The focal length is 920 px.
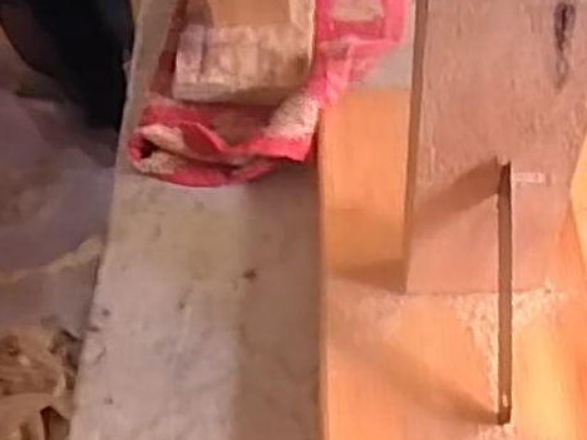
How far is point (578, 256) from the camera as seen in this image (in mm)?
399

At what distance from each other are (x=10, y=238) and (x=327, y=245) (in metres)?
0.52

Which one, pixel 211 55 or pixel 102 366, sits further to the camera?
pixel 211 55

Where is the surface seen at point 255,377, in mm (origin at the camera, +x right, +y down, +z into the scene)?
(-16, 67, 401)

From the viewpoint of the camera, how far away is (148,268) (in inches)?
17.18

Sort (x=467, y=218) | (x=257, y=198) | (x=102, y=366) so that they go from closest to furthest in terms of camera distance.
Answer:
(x=467, y=218) < (x=102, y=366) < (x=257, y=198)

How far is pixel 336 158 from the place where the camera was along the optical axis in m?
0.44

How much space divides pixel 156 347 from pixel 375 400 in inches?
4.16

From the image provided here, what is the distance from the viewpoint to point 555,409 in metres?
0.36

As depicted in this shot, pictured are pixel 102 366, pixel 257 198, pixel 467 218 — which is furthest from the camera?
pixel 257 198

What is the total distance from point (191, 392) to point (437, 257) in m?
0.12

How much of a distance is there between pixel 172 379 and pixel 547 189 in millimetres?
179

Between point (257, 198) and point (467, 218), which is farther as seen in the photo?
point (257, 198)

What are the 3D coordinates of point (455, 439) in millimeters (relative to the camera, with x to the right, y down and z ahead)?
(61, 82, 352)

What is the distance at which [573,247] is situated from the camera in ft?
1.32

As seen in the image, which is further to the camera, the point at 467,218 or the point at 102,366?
the point at 102,366

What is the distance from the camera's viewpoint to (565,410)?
1.171ft

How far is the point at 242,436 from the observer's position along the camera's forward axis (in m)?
0.39

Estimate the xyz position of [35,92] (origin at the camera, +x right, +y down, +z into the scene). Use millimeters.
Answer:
(-321, -160, 1145)

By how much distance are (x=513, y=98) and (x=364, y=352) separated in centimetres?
13.0

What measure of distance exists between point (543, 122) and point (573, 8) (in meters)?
0.05

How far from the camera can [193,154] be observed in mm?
459

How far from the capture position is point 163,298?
0.42 meters
